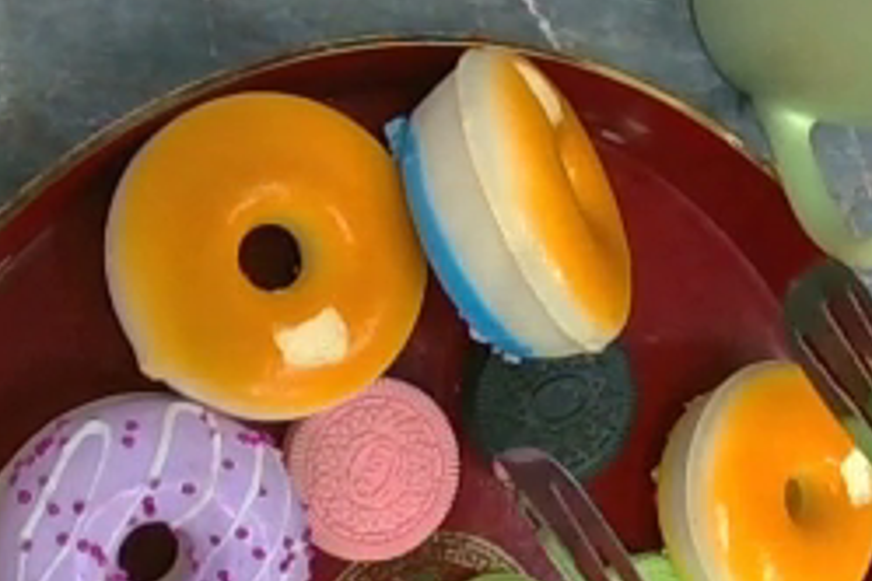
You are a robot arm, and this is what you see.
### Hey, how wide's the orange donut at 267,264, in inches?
2.6 in

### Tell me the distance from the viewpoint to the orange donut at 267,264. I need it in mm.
293 mm

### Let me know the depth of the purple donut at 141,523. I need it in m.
0.286 m

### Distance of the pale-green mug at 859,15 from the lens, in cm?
29.6 cm

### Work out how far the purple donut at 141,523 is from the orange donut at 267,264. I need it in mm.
61 mm

